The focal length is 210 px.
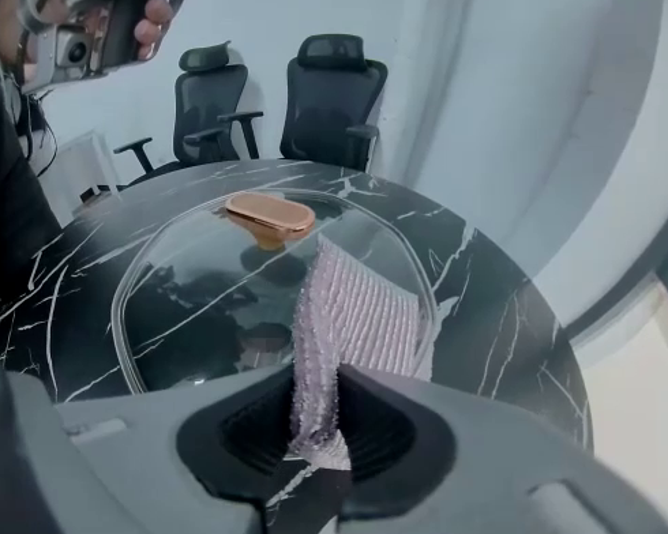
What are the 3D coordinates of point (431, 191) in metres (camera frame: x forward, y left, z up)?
(0.738, -0.384, 0.293)

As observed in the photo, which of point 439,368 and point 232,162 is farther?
point 232,162

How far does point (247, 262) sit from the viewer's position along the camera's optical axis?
199mm

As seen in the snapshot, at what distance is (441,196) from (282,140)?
2.942 feet

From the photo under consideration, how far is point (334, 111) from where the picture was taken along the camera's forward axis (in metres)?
0.875

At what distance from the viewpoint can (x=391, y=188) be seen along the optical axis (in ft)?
1.229

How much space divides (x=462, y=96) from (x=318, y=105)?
2.258 ft

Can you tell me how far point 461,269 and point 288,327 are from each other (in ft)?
0.710

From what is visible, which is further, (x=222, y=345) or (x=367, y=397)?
(x=222, y=345)

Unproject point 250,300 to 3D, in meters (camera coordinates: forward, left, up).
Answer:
(0.170, 0.073, -0.030)

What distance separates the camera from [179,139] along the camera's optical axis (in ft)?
3.165

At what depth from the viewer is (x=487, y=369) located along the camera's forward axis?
0.495 ft

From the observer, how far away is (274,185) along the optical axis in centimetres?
32.3

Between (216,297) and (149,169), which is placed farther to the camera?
(149,169)

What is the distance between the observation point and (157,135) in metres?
0.995

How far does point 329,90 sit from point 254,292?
1106 millimetres

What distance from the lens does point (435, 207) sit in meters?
0.345

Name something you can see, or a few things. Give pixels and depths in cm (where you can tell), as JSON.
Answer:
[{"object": "knob", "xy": [269, 215], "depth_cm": 14.4}, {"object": "table", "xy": [352, 184], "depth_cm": 36.2}, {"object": "cloth", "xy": [355, 313]}, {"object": "lid", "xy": [199, 281], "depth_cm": 17.4}]
